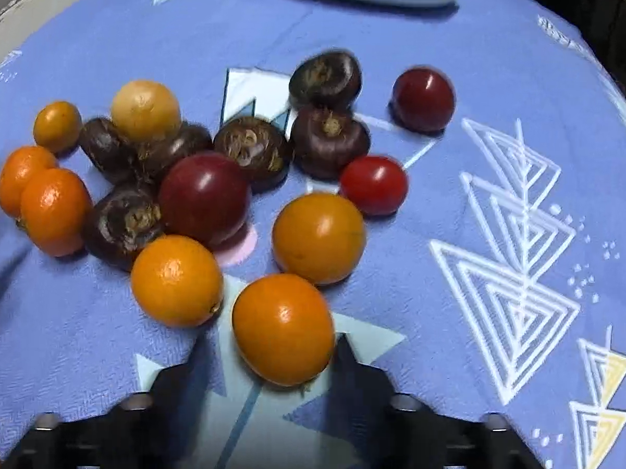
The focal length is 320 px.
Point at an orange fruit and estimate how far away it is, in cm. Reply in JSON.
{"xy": [284, 329], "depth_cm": 10.0}
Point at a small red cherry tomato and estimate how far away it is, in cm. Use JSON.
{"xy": [373, 181], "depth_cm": 13.1}
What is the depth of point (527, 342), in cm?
11.7
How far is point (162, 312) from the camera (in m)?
0.110
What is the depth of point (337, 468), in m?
0.102
